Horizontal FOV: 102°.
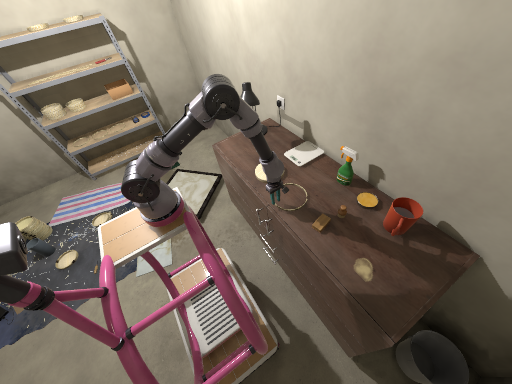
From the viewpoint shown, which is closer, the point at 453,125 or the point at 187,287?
the point at 453,125

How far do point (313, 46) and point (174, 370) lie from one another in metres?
2.09

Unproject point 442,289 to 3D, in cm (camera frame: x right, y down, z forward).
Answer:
(71.0, 37.1, 79.3)

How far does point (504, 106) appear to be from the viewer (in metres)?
0.60

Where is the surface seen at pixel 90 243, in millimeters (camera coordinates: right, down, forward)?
(-1673, 521, 2107)

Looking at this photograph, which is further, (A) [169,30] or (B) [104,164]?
(B) [104,164]

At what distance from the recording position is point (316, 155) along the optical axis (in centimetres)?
134.9

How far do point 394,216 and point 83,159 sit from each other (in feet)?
11.85

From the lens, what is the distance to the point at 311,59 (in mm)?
1098

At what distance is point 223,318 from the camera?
4.192 feet

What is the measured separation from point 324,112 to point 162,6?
2.51m

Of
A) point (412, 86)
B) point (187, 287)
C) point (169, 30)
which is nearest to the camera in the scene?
point (412, 86)

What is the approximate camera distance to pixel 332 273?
88.1 centimetres

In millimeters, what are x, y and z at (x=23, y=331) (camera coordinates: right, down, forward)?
(-1825, 1095, 1636)

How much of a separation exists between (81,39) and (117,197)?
1.71 m

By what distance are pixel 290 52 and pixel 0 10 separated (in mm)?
2663

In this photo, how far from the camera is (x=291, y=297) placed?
5.086 ft

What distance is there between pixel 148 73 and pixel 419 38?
296.1 centimetres

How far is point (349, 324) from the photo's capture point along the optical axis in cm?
94.5

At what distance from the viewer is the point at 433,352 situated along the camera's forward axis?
120.9 centimetres

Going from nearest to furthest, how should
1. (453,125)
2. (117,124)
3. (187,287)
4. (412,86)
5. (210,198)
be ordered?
(453,125), (412,86), (187,287), (210,198), (117,124)

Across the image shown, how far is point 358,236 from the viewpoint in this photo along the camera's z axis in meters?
0.97

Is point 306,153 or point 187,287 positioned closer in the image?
point 306,153
